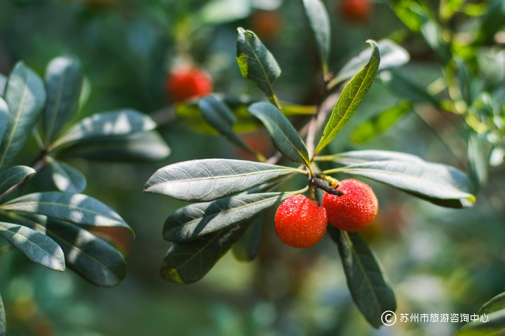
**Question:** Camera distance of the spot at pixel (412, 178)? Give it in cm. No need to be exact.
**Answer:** 24 centimetres

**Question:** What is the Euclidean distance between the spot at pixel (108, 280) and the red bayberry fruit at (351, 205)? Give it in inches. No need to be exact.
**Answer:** 5 inches

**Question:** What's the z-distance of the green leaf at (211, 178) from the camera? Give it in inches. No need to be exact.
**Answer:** 9 inches

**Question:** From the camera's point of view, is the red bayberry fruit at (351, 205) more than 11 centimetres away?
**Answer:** yep

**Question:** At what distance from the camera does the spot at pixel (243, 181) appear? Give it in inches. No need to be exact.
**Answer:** 9 inches

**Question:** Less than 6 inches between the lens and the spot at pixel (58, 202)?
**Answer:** nope

